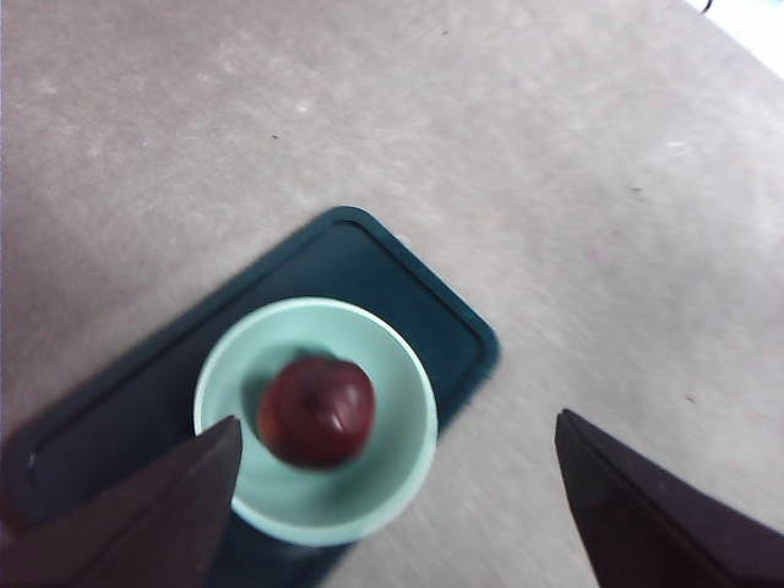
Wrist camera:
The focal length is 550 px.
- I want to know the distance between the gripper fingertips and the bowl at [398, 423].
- 20.3 centimeters.
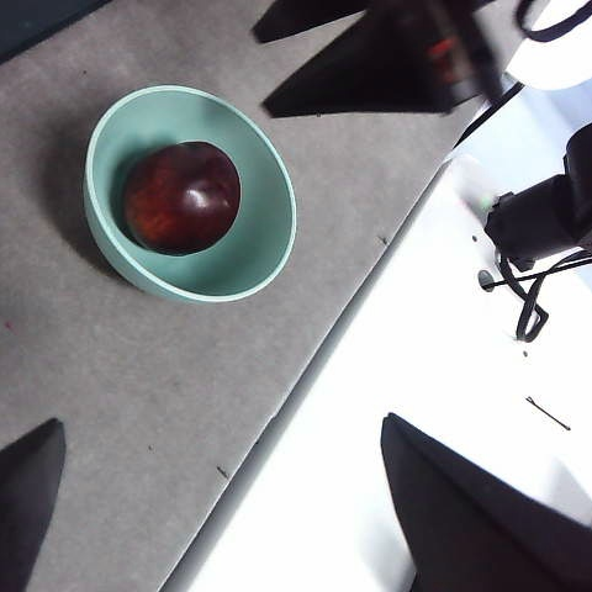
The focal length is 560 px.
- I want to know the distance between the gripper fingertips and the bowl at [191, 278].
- 20.9 centimeters.
